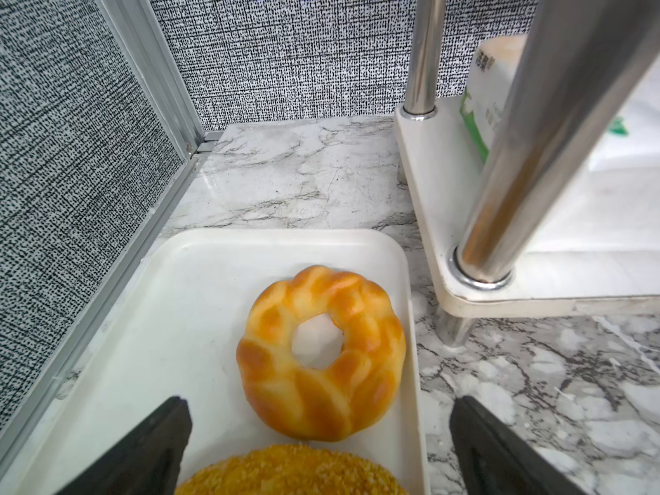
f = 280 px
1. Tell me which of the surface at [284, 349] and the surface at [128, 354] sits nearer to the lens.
the surface at [284, 349]
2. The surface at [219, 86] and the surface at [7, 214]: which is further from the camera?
That would be the surface at [219, 86].
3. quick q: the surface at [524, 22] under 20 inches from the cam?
Yes
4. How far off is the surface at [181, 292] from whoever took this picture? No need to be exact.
About 9 inches from the camera.
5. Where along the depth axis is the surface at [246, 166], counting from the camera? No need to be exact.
13 inches from the camera.
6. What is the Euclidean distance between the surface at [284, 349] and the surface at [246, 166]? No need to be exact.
~10 inches
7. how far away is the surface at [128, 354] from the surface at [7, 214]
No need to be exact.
It comes to 7 inches.
